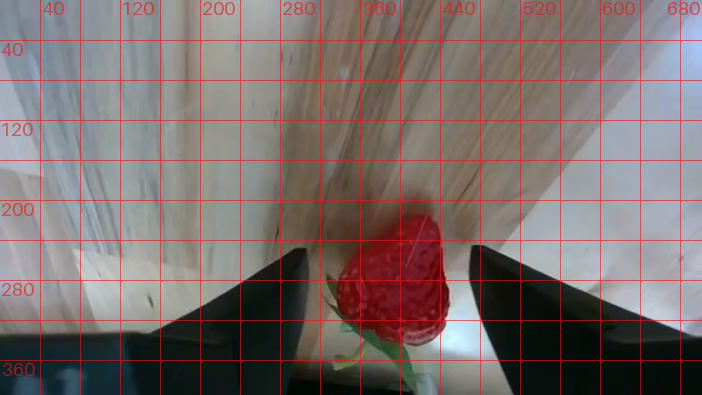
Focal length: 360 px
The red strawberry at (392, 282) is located 0.7 inches from the end effector's fingertips.
